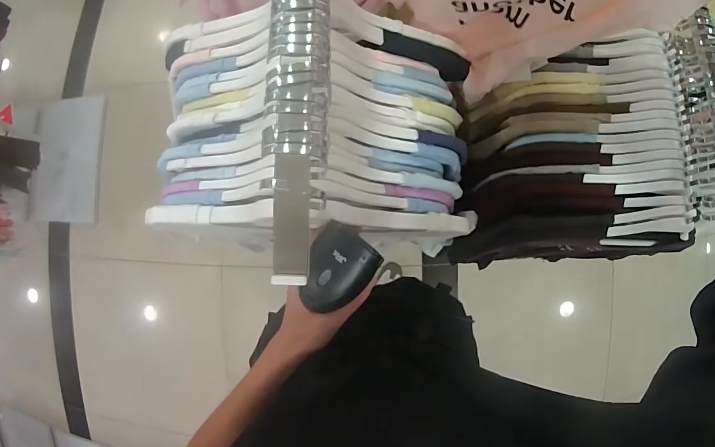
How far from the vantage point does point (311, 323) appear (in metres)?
0.391

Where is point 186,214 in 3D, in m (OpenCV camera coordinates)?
(-0.203, -0.007, 0.446)

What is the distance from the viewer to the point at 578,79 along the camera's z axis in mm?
458

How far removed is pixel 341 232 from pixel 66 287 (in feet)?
5.717

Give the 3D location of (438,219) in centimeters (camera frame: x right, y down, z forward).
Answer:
(10.0, -0.4, 48.7)

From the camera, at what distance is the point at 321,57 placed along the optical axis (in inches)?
11.72

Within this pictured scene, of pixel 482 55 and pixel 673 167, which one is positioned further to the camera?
pixel 482 55

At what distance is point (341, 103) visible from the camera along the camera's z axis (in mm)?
401

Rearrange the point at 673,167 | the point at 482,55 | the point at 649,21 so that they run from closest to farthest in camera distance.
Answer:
the point at 649,21
the point at 673,167
the point at 482,55

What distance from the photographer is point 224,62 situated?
0.440 meters

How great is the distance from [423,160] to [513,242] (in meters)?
0.182

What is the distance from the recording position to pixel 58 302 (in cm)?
141.1

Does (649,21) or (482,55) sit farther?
(482,55)

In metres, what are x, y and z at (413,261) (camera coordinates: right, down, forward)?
(0.215, 0.146, 1.519)

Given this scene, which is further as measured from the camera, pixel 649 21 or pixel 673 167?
pixel 673 167

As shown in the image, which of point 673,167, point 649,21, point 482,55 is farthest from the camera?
point 482,55

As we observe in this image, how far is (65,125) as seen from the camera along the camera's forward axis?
1437 millimetres

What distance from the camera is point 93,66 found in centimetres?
148.8

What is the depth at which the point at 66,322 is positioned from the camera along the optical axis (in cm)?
139.8

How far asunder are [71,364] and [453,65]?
6.212 feet

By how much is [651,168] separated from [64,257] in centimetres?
204.8

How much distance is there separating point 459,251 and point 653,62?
0.411 m

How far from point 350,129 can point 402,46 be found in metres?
0.156
